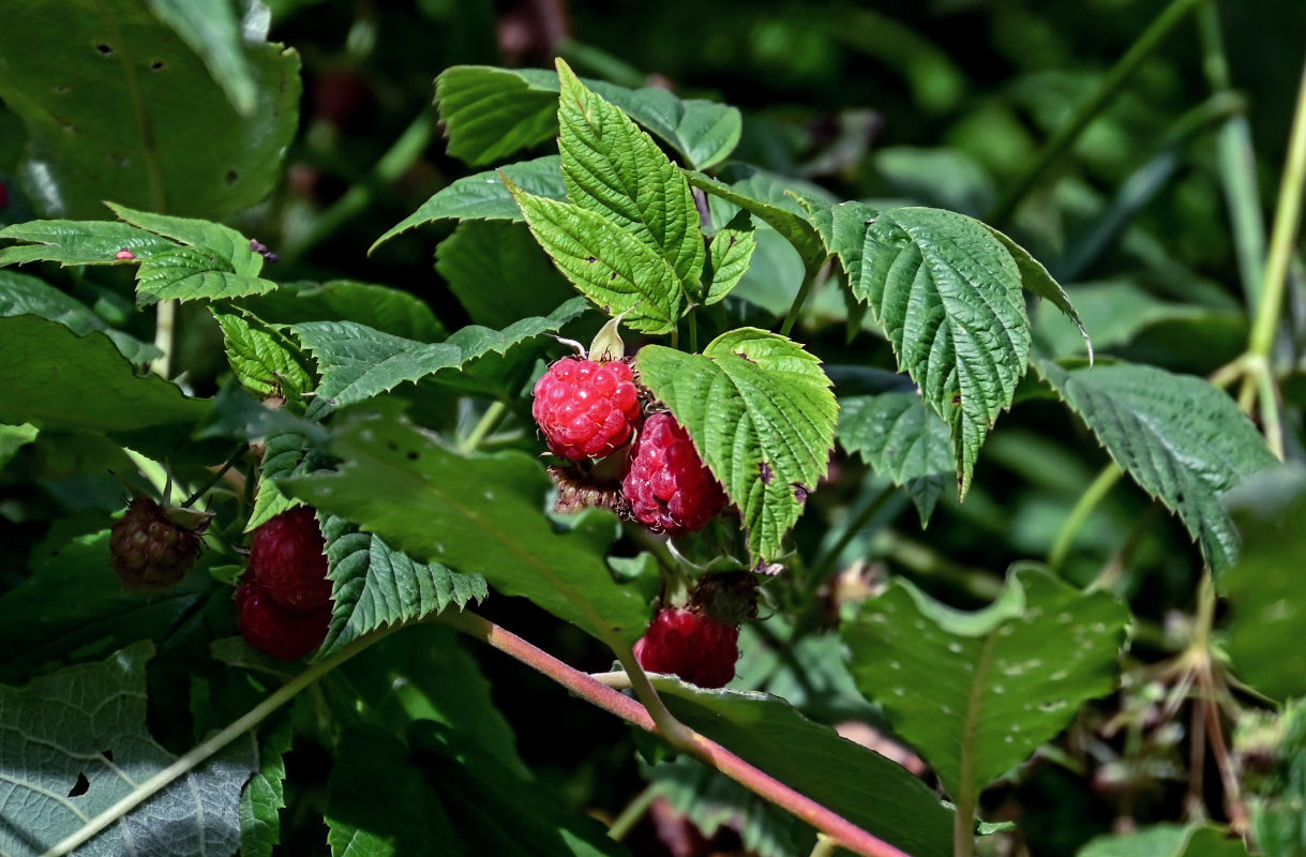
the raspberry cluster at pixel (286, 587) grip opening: 14 millimeters
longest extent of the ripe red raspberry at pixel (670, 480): 19 millimeters
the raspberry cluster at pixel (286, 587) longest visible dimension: 24 millimeters
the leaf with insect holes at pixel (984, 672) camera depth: 283 millimeters
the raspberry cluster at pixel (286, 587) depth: 292 millimeters
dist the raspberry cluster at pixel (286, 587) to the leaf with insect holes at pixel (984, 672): 110 millimeters
